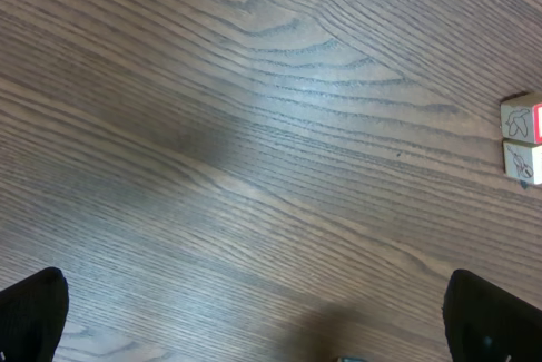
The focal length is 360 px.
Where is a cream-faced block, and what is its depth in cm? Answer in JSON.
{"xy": [536, 162], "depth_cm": 27.4}
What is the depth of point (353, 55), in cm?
26.6
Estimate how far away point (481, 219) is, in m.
0.32
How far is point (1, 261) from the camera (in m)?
0.27
